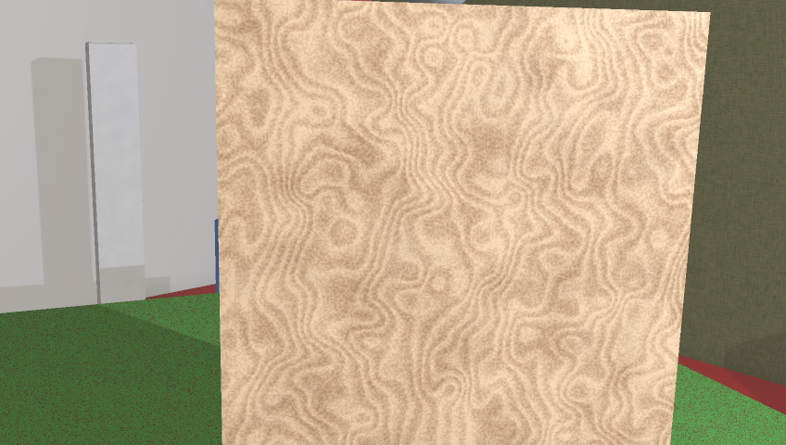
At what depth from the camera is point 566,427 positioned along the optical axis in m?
0.603

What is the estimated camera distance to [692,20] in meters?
0.560

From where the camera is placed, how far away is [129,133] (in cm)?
290.5

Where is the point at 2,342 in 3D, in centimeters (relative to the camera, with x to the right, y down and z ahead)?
(-53.2, 16.3, 117.5)

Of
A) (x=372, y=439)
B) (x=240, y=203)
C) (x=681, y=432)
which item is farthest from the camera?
(x=681, y=432)

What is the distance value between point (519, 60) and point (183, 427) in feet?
1.927

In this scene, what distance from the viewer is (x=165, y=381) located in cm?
105.4

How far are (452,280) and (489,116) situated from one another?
109mm

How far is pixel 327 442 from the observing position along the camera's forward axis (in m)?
0.574

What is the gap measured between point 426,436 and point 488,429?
0.143 ft

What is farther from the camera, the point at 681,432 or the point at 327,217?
the point at 681,432

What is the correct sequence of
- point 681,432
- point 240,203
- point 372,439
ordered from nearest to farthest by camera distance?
point 240,203, point 372,439, point 681,432

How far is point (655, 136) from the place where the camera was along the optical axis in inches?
22.49

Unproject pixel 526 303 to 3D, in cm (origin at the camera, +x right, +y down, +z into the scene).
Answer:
(8.9, 5.4, 57.9)

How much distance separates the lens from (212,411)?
972mm

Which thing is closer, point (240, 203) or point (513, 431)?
point (240, 203)

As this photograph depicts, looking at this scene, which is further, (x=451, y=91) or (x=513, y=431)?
(x=513, y=431)

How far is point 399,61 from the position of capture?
0.531 metres

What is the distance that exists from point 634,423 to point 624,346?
59 mm

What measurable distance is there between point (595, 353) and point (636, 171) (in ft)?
0.422

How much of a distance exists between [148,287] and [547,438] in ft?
11.323

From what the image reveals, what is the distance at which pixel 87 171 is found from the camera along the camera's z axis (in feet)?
11.668

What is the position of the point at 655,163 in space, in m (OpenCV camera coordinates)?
(0.175, -0.039, 0.575)
